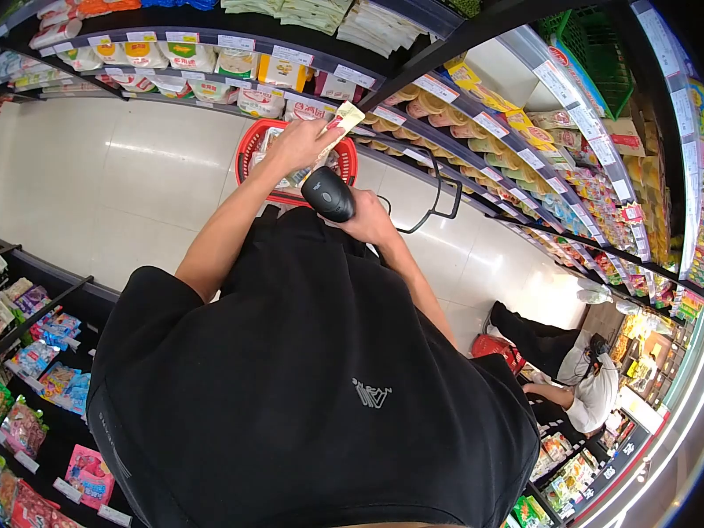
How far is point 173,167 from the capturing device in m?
1.03

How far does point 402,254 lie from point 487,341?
1748mm

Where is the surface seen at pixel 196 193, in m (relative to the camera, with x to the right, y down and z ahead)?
(-0.798, -0.373, 1.204)

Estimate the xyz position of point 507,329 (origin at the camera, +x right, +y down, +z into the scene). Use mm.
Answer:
(1130, 460, 1675)

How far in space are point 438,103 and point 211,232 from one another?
23.99 inches

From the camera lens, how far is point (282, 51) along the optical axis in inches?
17.60

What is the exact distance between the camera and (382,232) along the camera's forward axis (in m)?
0.43

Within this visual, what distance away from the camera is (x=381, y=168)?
53.44 inches

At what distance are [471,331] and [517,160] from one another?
1.52m

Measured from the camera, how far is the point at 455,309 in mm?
1801

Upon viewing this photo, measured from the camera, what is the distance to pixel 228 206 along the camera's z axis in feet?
1.19

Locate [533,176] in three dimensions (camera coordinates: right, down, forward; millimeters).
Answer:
(614, -293, 724)

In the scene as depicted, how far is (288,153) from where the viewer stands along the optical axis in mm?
372

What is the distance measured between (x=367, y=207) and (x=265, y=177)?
163 mm

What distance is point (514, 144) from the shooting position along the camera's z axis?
532 mm

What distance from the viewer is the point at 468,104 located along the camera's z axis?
46.9 centimetres
